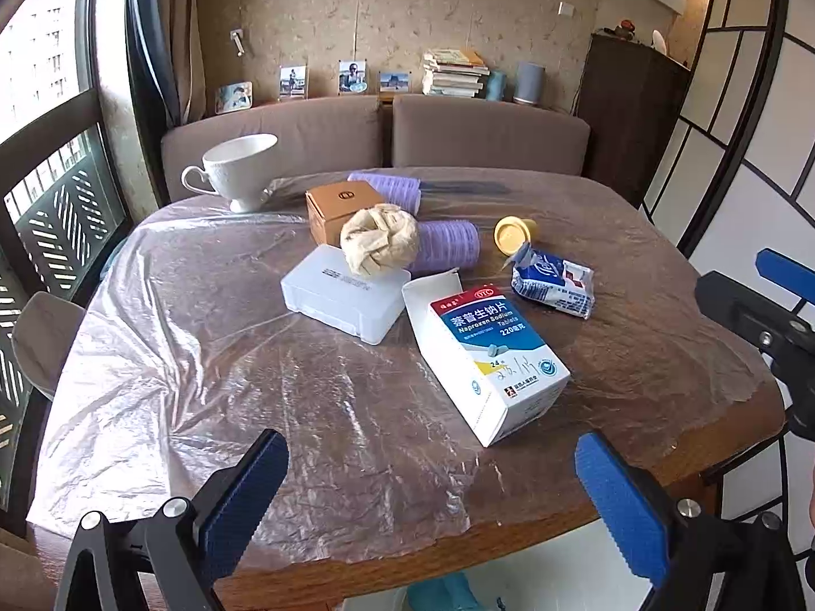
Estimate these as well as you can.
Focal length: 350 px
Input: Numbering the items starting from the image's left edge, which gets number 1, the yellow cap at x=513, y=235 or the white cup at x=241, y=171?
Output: the white cup
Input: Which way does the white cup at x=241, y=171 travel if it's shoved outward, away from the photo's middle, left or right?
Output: left
